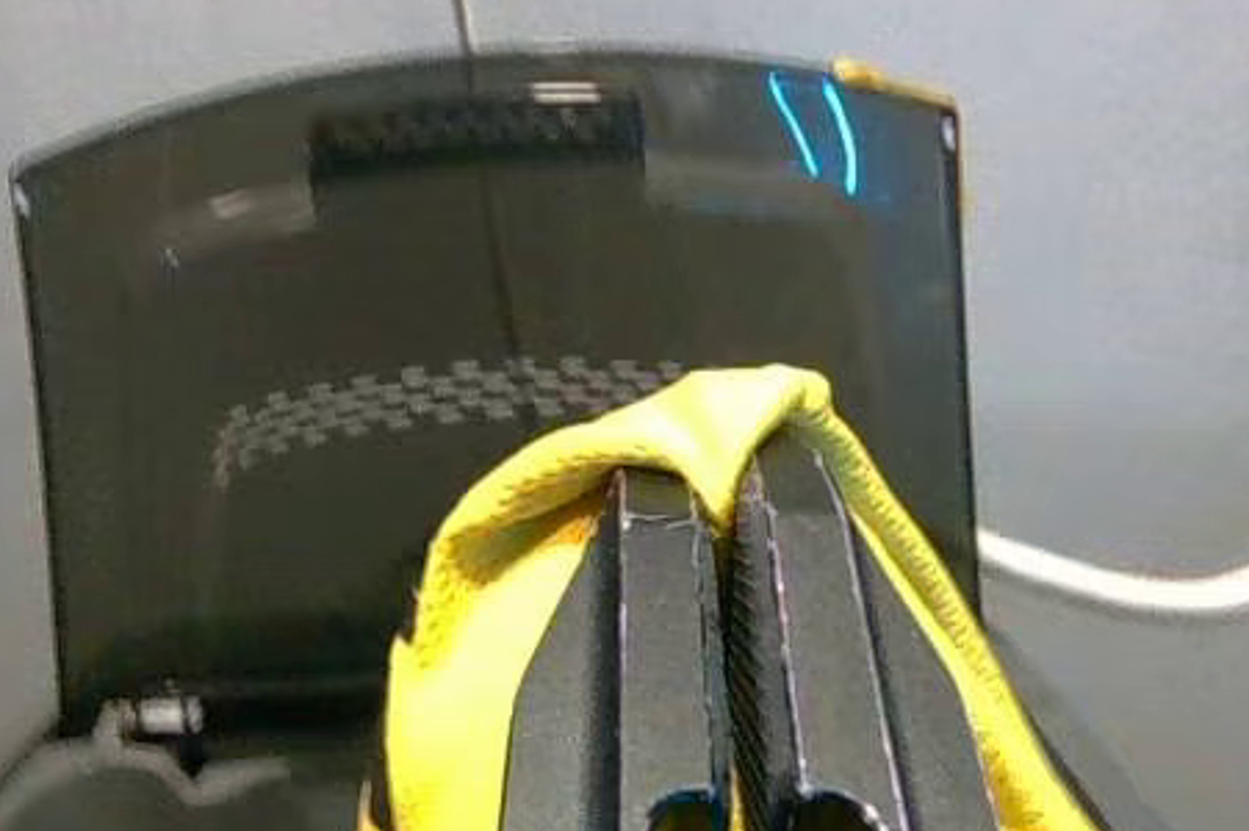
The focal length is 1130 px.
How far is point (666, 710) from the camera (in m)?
0.074
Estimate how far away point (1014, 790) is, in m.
0.087
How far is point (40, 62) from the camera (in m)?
0.671
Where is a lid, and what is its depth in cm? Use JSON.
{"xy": [530, 275], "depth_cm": 49.3}
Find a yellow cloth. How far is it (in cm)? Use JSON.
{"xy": [505, 552], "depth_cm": 11.5}
